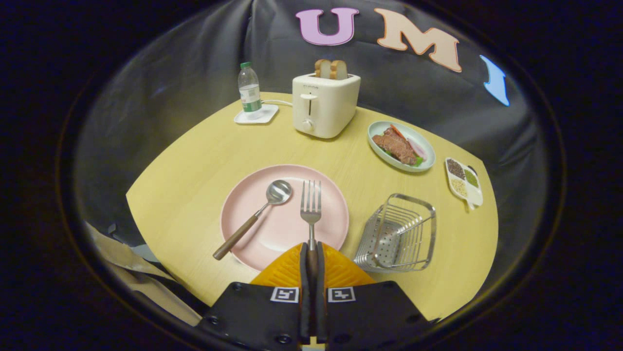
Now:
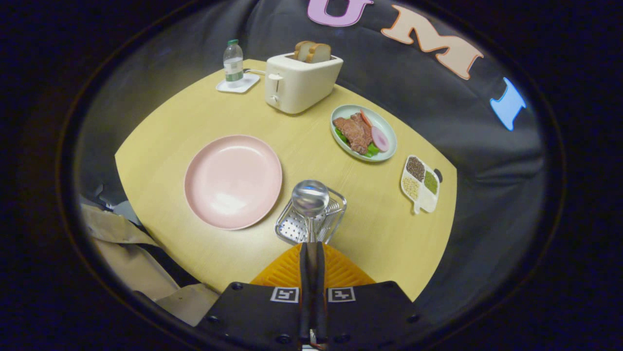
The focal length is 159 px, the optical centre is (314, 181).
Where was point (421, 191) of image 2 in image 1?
[468, 188]
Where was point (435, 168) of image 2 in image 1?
[468, 165]
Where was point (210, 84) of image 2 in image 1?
[225, 118]
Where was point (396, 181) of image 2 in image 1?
[446, 184]
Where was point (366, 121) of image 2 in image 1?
[400, 134]
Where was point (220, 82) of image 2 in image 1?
[238, 113]
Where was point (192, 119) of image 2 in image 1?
[215, 154]
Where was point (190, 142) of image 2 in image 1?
[218, 177]
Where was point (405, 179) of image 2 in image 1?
[452, 181]
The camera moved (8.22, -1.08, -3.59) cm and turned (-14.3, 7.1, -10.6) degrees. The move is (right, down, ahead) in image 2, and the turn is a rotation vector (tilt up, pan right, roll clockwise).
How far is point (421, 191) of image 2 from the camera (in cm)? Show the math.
In image 1: (468, 188)
Lens distortion: too large to triangulate
Depth ≈ 37.3 cm
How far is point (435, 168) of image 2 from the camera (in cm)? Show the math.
In image 1: (468, 165)
Lens distortion: too large to triangulate
Depth ≈ 44.7 cm
